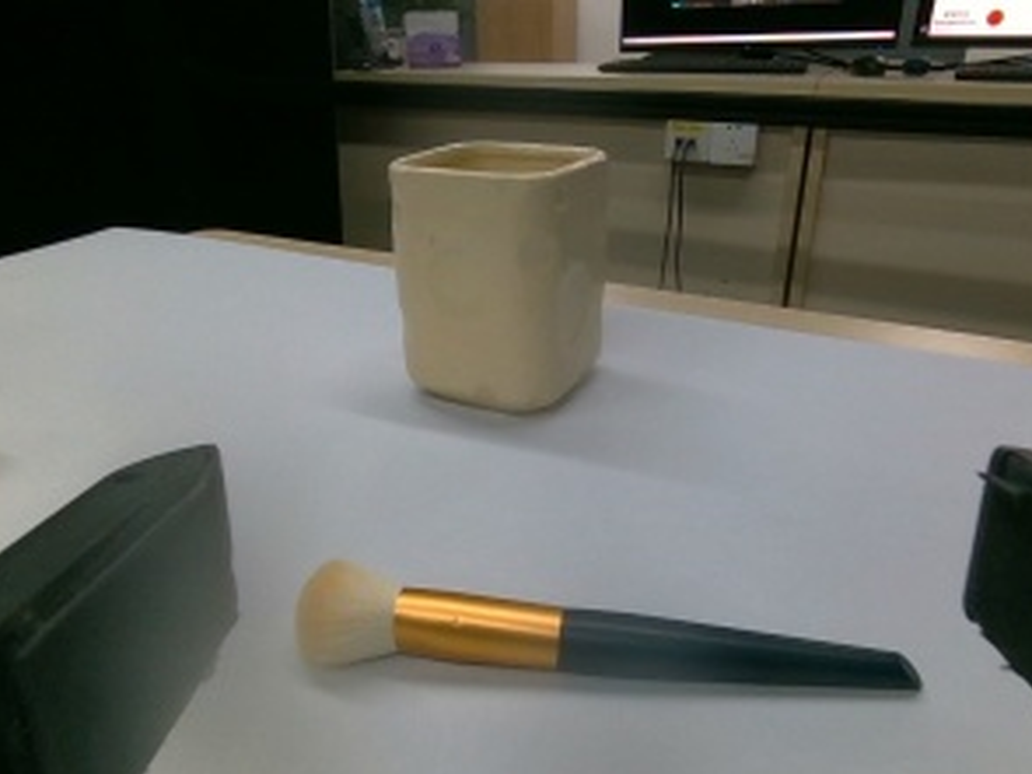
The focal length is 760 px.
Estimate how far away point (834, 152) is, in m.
1.395
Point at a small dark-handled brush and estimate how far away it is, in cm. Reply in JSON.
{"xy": [365, 621], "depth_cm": 20.8}
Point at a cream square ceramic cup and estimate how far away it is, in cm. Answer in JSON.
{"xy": [498, 201], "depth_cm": 30.3}
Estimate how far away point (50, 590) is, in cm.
6.1
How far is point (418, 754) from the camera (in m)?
0.190
